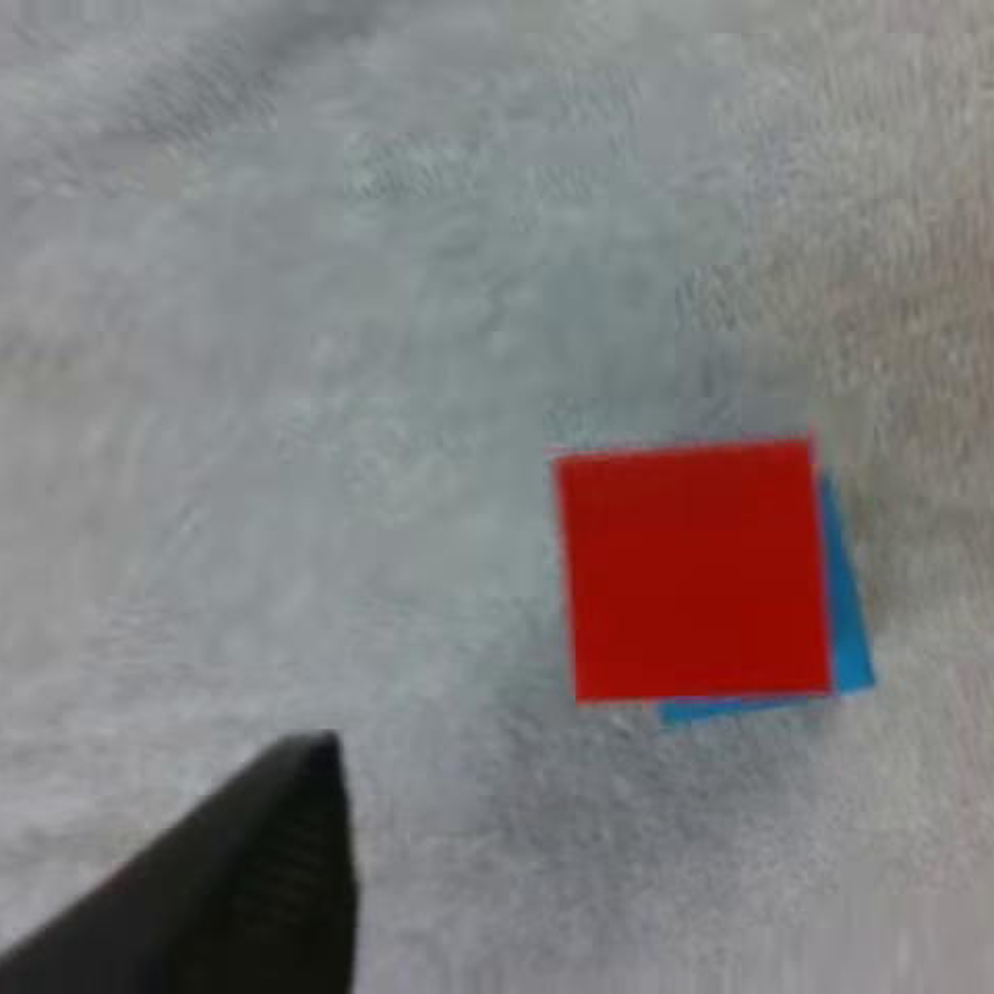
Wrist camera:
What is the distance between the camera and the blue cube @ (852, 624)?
Approximately 22.0 centimeters.
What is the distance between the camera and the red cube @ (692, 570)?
Approximately 18.0 centimeters.
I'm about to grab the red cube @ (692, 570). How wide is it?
Approximately 3.7 centimeters.
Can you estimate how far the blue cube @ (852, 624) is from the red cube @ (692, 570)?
Approximately 5.2 centimeters.
